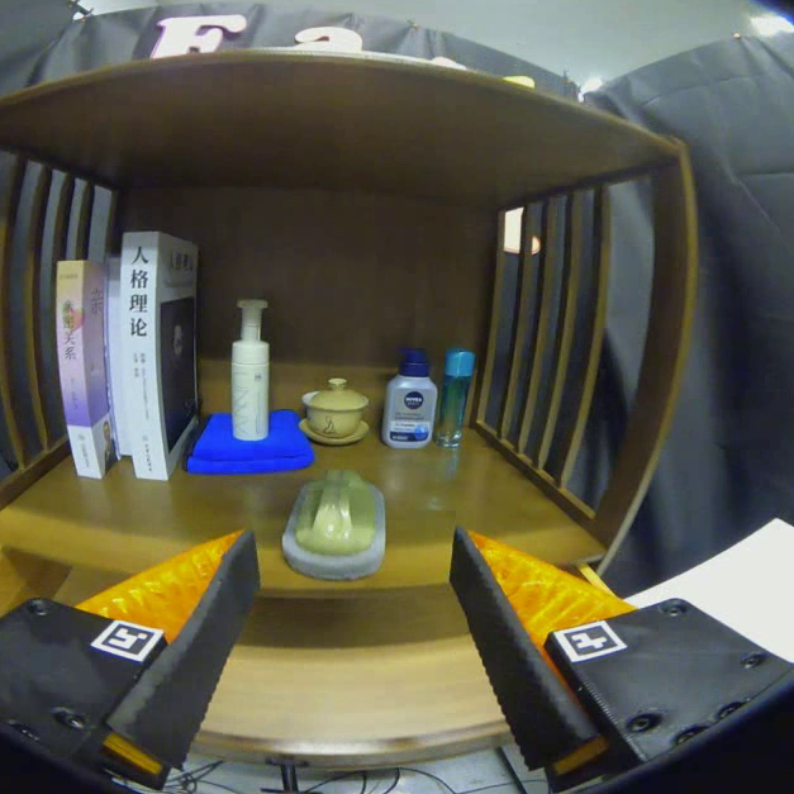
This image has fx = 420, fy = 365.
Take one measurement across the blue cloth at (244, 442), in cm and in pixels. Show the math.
Actual span ≈ 12.2 cm
Opposite edges: (195, 445), (308, 440)
Apparent span = √((308 - 195)² + (445 - 440)²) = 113 px
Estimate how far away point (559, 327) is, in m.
0.383
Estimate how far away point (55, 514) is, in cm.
26.6
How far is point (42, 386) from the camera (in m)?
0.326
